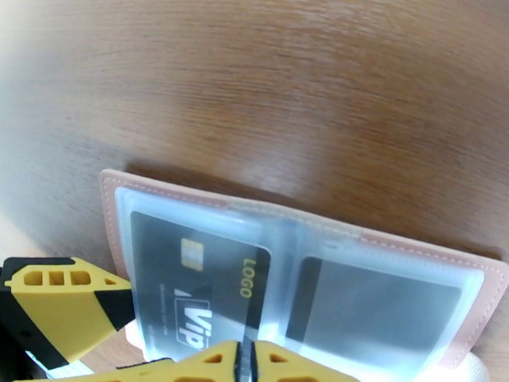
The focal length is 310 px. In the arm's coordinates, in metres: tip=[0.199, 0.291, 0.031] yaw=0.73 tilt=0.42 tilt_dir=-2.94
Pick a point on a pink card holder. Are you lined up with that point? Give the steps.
Pink card holder: at (489, 272)
Going straight down, the gripper lands at: (272, 323)
Offset right in the image ≈ 0.073 m
Offset up in the image ≈ 0.025 m
Image right, in the arm's axes = (cos(yaw), sin(yaw)) = (cos(0.73), sin(0.73)) = (0.745, 0.667)
Image up, in the arm's axes = (-sin(yaw), cos(yaw)) = (-0.667, 0.745)
Move = offset right × image right + offset up × image up = 0.073 × (0.745, 0.667) + 0.025 × (-0.667, 0.745) = (0.038, 0.067) m
Goal = tip + move = (0.199, 0.291) + (0.038, 0.067) = (0.237, 0.358) m
Distance to move = √(0.038² + 0.067²) = 0.077 m
Lined up (within 0.02 m)? 0.077 ≥ 0.02, so no
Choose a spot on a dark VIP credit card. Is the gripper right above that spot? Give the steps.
Dark VIP credit card: at (188, 291)
Going straight down, the gripper lands at: (272, 323)
Offset right in the image ≈ -0.032 m
Offset up in the image ≈ 0.007 m
Image right, in the arm's axes = (cos(yaw), sin(yaw)) = (cos(0.73), sin(0.73)) = (0.745, 0.667)
Image up, in the arm's axes = (-sin(yaw), cos(yaw)) = (-0.667, 0.745)
Move = offset right × image right + offset up × image up = -0.032 × (0.745, 0.667) + 0.007 × (-0.667, 0.745) = (-0.029, -0.016) m
Goal = tip + move = (0.199, 0.291) + (-0.029, -0.016) = (0.170, 0.275) m
Distance to move = √((-0.029)² + (-0.016)²) = 0.033 m
Lined up (within 0.02 m)? 0.033 ≥ 0.02, so no
